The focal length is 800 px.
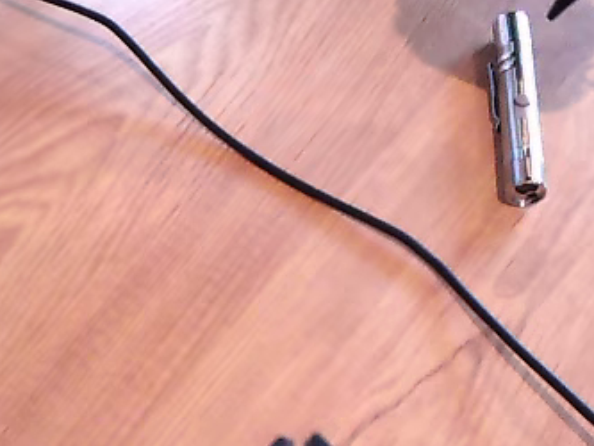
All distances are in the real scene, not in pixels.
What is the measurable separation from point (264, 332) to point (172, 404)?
0.045 metres

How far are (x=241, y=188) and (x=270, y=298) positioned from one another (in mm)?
57

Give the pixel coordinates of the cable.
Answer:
(277, 168)

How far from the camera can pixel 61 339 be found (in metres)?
0.295

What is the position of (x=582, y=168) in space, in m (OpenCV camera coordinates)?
(0.127, -0.024, 0.368)

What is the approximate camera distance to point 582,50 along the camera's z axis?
0.417m

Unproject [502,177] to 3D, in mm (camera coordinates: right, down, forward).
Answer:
(89, -19, 355)

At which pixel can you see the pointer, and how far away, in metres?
(512, 131), 0.364 metres

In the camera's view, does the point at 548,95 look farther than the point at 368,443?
Yes

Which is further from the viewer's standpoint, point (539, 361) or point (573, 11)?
point (573, 11)

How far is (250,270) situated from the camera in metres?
0.322

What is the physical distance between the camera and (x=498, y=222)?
346mm

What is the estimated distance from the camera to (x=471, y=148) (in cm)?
37.1

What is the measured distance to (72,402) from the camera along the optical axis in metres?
0.281

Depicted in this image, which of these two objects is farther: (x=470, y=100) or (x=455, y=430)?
(x=470, y=100)

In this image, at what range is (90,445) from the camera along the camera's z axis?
0.272 metres

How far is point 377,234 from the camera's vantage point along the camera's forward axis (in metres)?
0.337

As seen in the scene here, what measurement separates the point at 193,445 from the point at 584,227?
0.190m

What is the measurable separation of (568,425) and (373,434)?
0.235ft
